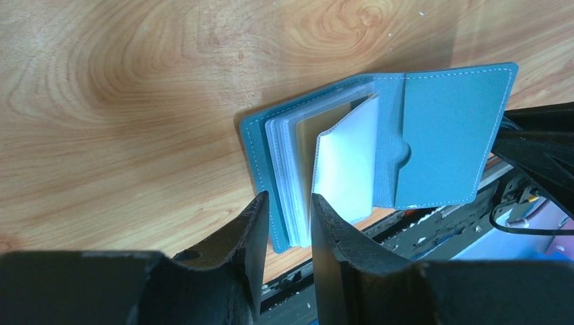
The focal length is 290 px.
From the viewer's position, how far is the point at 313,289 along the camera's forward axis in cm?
25.9

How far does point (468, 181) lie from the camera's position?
0.649ft

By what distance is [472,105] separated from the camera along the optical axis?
0.167 meters

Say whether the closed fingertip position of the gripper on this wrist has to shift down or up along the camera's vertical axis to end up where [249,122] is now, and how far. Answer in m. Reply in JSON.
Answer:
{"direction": "up", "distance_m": 0.039}

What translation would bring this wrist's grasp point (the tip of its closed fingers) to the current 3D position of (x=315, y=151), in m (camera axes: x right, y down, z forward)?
(0.014, -0.025, 0.009)

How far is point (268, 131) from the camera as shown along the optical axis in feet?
0.477

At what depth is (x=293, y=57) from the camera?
0.473ft

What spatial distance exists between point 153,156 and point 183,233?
0.050m

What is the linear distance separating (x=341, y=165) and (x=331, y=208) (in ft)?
0.182

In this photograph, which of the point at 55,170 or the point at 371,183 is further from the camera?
the point at 371,183

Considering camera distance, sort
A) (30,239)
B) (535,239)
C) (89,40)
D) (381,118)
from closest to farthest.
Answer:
(89,40) → (30,239) → (381,118) → (535,239)

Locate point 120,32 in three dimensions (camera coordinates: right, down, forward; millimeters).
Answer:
(-63, -49, 106)

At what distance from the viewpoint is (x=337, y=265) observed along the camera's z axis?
2.53 inches

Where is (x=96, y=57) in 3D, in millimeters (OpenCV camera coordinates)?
(-72, -40, 106)

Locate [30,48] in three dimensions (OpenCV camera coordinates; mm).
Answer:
(-87, -39, 97)

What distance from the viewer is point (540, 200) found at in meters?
0.454

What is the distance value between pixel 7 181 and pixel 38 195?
0.035 ft

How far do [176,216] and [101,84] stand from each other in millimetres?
73

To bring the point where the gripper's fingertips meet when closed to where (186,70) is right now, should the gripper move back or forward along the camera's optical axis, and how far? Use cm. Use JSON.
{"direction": "back", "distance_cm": 2.6}

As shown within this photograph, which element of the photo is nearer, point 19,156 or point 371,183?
point 19,156

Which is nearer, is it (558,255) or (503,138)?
(503,138)

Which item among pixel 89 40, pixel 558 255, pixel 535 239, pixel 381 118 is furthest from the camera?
pixel 558 255

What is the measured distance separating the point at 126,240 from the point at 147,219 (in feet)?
0.050

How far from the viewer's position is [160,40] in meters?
0.113

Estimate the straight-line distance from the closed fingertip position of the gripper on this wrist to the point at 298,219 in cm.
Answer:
3.4

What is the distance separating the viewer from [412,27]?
17.2cm
